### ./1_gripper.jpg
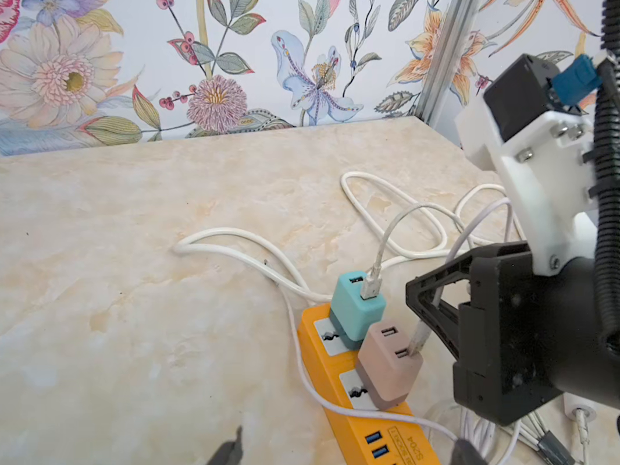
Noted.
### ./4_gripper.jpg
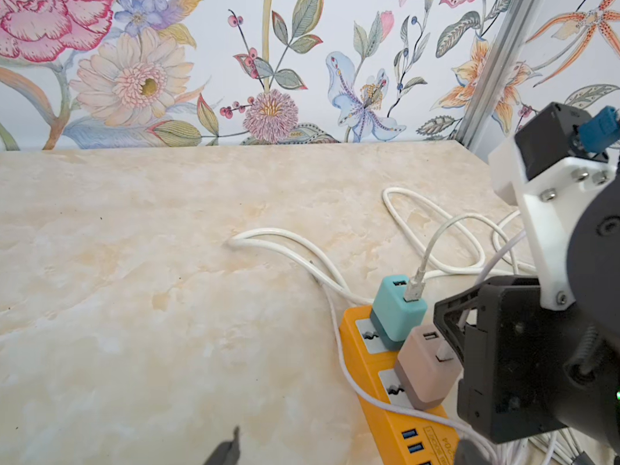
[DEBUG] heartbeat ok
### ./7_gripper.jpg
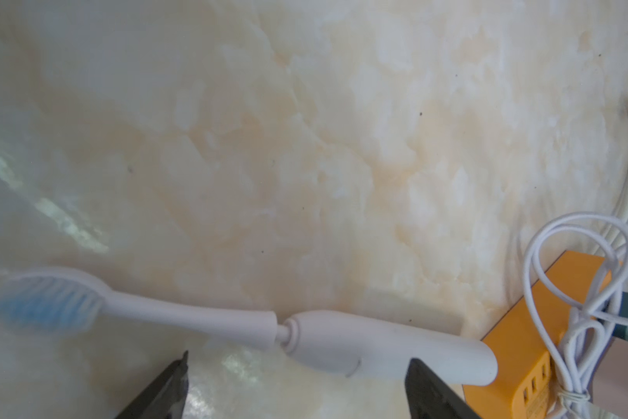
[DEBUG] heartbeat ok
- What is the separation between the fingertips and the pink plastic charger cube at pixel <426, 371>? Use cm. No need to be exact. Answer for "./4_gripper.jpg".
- The pink plastic charger cube at pixel <426, 371> is 19 cm away.
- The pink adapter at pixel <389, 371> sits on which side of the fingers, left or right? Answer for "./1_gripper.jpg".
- Looks like right.
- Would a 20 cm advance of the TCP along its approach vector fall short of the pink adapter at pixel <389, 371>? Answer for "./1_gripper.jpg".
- no
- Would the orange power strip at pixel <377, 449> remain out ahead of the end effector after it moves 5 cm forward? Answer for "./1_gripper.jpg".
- yes
